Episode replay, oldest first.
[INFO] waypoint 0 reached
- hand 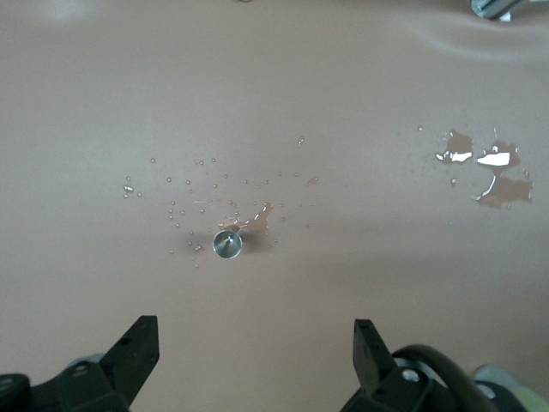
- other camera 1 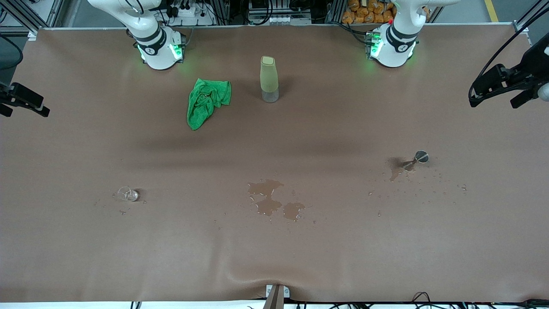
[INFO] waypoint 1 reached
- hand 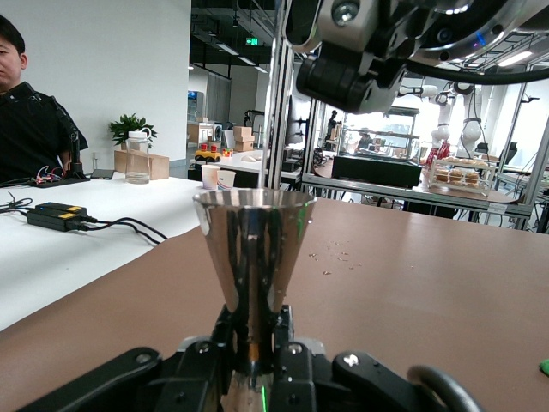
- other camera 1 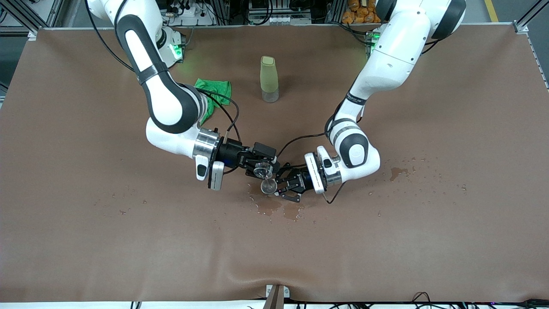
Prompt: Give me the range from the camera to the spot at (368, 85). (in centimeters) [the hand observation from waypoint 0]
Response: 65.9

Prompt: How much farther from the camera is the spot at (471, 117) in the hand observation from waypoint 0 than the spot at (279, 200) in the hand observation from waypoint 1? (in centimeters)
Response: 54.0

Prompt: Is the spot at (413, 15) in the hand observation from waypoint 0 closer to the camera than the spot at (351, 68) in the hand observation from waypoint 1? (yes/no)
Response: no

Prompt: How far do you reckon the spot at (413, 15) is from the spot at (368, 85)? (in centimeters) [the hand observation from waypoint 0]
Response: 16.3

